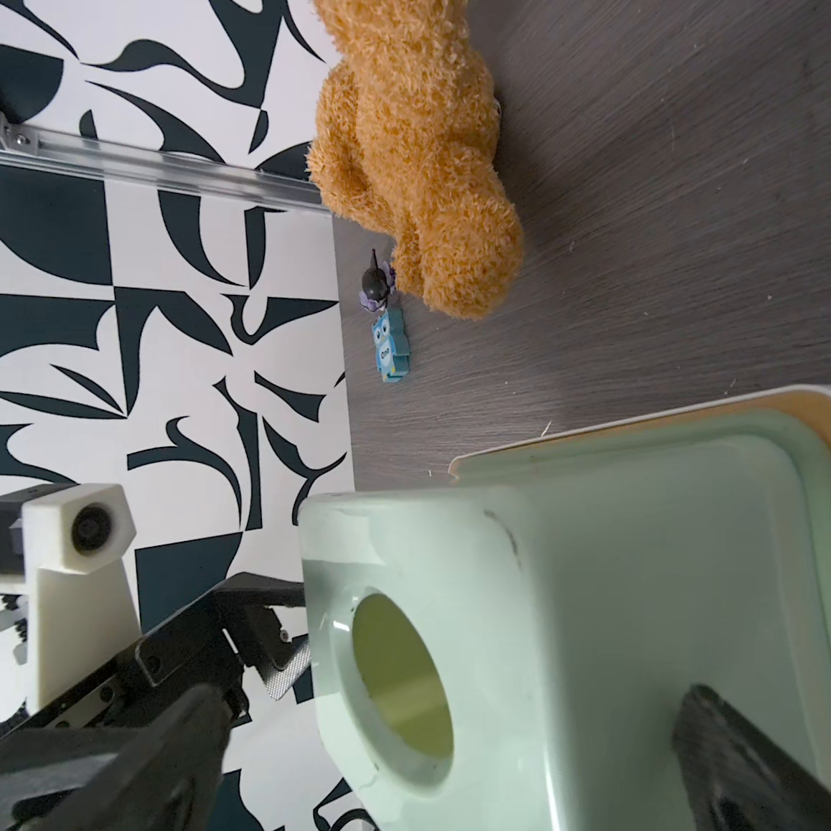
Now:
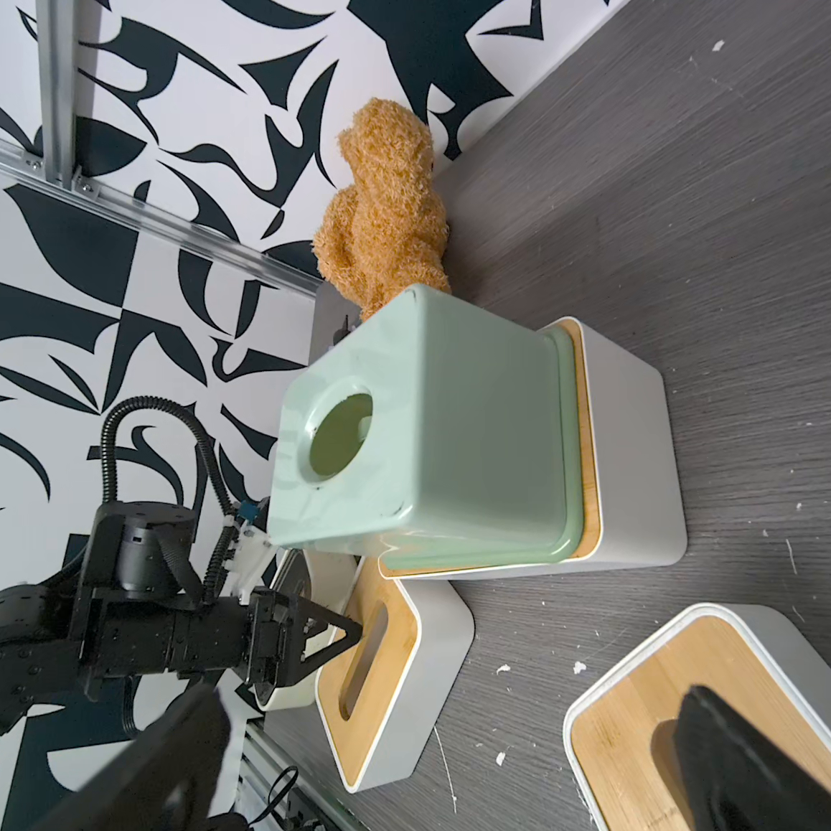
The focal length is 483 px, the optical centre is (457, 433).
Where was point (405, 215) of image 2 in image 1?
[433, 110]
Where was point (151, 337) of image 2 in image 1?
[156, 313]
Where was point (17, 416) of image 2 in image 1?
[41, 442]
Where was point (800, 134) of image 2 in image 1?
out of view
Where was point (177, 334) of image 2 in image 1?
[183, 300]
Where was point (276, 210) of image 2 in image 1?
[256, 112]
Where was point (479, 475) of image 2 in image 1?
out of view
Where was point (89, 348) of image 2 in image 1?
[91, 344]
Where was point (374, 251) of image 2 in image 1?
[395, 171]
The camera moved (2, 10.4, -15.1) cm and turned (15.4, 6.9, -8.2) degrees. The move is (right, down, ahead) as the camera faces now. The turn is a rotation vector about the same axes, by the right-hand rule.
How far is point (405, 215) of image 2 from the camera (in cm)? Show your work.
Same point in image 1: (433, 110)
Lens distortion: small, but non-square pixels can throw off triangulation
Depth ≈ 50.7 cm
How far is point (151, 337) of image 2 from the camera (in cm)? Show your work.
Same point in image 1: (156, 313)
Lens distortion: small, but non-square pixels can throw off triangulation
Depth ≈ 79.0 cm
